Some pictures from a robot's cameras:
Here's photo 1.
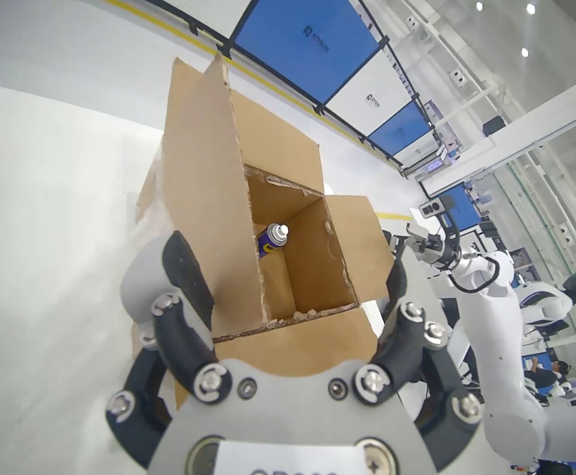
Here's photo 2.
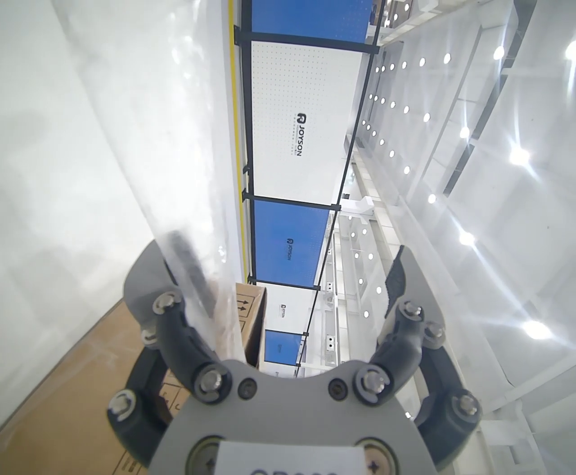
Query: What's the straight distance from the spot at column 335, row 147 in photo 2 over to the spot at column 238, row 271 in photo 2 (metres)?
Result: 1.89 m
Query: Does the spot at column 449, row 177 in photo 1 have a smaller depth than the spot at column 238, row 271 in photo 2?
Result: no
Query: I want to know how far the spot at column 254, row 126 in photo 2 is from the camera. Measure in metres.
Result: 2.07 m
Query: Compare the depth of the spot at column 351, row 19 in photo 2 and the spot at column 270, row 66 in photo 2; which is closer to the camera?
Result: the spot at column 351, row 19 in photo 2
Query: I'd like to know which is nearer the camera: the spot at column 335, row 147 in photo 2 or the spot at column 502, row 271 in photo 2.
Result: the spot at column 335, row 147 in photo 2
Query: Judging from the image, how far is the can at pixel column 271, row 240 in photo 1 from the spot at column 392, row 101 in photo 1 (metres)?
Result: 3.86 m
